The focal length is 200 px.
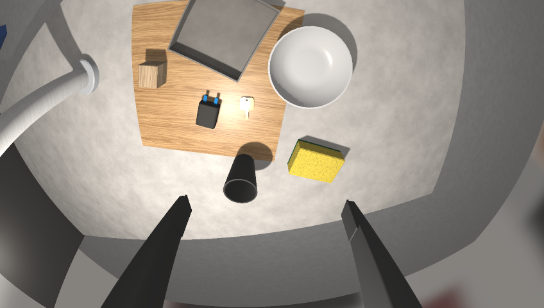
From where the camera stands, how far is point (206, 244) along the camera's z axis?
1859 millimetres

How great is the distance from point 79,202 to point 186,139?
27.71 inches

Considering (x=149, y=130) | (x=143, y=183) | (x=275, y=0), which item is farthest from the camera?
(x=143, y=183)

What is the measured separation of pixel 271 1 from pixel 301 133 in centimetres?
27.6

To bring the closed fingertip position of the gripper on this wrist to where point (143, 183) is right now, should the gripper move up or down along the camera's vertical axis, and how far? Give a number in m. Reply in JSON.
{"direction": "down", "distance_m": 0.054}

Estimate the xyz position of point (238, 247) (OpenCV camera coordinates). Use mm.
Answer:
(-337, 958, 1887)

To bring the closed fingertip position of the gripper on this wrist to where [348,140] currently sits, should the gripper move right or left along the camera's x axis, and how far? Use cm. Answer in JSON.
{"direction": "right", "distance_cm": 18.2}

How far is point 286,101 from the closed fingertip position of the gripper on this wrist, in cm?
26.5

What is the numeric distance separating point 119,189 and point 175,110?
393 millimetres

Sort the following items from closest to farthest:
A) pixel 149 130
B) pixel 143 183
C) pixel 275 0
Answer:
1. pixel 275 0
2. pixel 149 130
3. pixel 143 183

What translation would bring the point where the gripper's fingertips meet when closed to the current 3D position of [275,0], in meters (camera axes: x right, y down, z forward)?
(0.010, -0.297, 0.160)

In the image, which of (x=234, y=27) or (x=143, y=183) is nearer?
(x=234, y=27)

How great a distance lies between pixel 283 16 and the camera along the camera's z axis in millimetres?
295

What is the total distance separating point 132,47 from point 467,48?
1.767 m

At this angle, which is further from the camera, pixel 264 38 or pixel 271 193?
pixel 271 193

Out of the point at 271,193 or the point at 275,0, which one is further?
the point at 271,193

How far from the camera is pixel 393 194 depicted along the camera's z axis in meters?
0.564

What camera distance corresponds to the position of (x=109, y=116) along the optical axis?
385mm

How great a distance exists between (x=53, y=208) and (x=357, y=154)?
143.2 cm

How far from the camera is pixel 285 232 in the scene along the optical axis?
173.1 cm

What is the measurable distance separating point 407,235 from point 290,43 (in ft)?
8.707

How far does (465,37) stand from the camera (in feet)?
2.406

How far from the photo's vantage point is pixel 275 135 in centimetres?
43.2

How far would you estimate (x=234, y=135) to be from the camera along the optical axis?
43.0 centimetres

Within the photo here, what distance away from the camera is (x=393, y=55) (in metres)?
0.329

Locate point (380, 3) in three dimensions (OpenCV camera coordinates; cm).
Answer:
(20.7, -28.7, 26.9)

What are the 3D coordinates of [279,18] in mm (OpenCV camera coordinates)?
(12, -236, 297)
